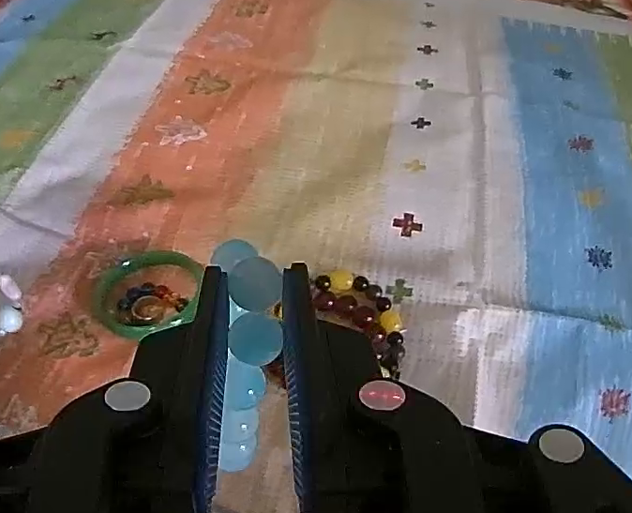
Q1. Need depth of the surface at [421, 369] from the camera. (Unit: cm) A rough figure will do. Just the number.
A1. 33

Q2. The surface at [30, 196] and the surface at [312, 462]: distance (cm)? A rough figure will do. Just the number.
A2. 41

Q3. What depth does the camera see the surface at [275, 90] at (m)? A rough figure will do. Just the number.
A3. 0.50

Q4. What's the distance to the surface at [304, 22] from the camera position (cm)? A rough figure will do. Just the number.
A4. 57

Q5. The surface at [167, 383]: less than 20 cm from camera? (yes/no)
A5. Yes.

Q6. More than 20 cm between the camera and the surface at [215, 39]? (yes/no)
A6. Yes.

